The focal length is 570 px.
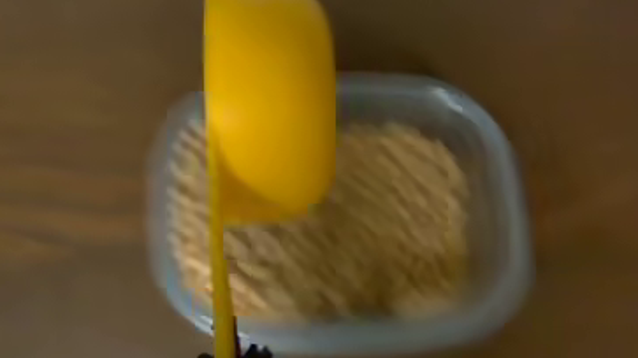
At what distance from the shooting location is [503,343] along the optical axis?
324 millimetres

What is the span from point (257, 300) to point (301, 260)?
3.1cm

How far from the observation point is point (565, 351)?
328 mm

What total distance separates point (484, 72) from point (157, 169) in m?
0.22

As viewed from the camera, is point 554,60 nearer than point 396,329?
No

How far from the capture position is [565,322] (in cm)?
33.4

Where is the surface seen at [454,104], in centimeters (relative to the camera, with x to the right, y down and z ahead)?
(6.1, -3.4, 28.1)

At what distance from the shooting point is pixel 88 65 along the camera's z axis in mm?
334

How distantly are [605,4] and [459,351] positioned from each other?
0.818 feet

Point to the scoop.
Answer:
[266, 88]

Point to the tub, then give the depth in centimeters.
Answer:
(487, 158), 28.1 centimeters

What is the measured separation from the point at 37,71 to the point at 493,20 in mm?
288

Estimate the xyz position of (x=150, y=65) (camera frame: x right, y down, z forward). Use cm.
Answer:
(-10.3, -7.0, 34.1)

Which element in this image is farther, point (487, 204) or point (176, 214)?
point (487, 204)

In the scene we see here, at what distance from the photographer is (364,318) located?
9.80 inches

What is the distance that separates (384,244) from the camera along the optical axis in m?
0.28

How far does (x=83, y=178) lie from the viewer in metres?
0.31

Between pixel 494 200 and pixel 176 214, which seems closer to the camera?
pixel 176 214

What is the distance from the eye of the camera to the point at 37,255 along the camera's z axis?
0.961 feet
